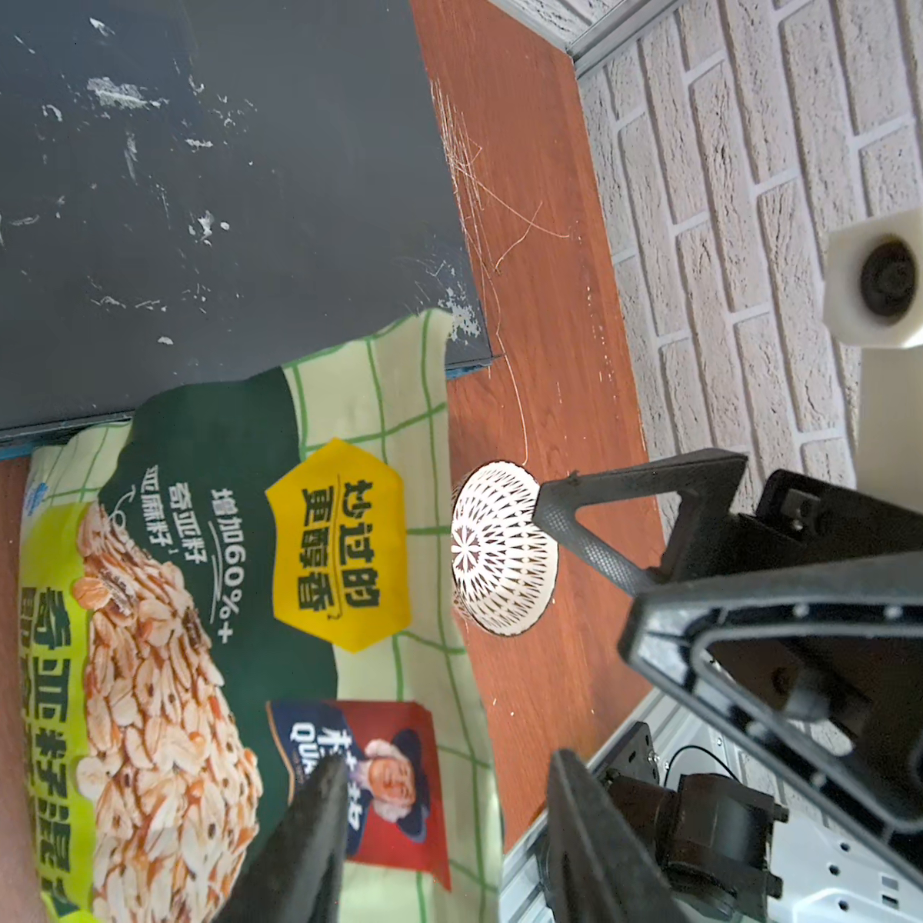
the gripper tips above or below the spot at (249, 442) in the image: below
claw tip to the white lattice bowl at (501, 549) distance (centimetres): 32
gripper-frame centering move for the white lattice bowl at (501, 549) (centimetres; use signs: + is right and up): [4, -15]
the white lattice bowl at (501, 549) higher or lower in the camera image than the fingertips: higher
